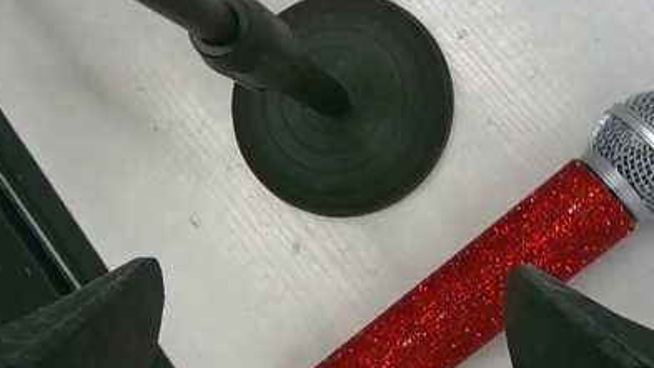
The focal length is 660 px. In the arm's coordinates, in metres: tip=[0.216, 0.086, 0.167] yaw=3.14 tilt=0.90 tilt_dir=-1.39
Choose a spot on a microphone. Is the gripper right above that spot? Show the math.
Microphone: at (653, 157)
Going straight down, the gripper lands at: (418, 240)
Error right in the image ~ 0.095 m
Error up in the image ~ 0.035 m
Image right, in the arm's axes = (cos(yaw), sin(yaw)) = (cos(3.14), sin(3.14)) = (-1.000, 0.002)
Image up, in the arm's axes = (-sin(yaw), cos(yaw)) = (-0.002, -1.000)
Move = error right * image right + error up * image up = 0.095 * (-1.000, 0.002) + 0.035 * (-0.002, -1.000) = (-0.095, -0.035) m
Target = tip + move = (0.216, 0.086) + (-0.095, -0.035) = (0.121, 0.051) m
Distance to move = sqrt((-0.095)**2 + (-0.035)**2) = 0.101 m
Lined up (within 0.02 m)? 0.101 >= 0.02, so no
